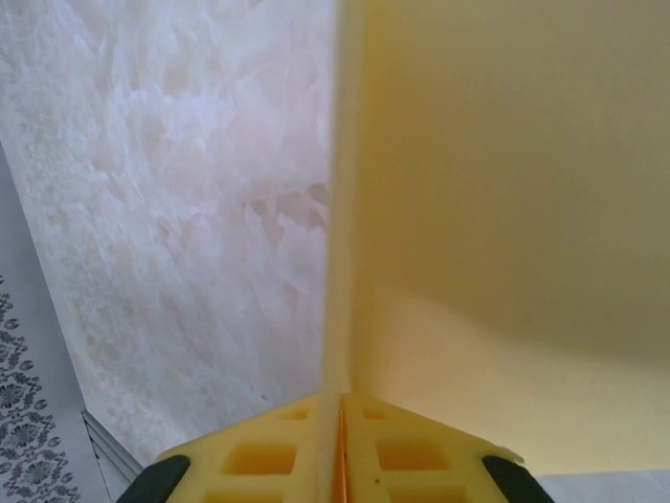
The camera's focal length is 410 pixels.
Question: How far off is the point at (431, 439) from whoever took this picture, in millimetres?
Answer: Around 69 mm

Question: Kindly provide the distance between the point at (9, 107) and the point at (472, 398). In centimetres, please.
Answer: Around 47.0 cm

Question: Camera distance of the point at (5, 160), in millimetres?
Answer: Around 466 mm

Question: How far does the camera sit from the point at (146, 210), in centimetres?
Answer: Around 24.4 cm

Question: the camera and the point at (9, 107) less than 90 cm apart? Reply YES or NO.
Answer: YES

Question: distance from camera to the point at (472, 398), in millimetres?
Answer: Around 128 mm

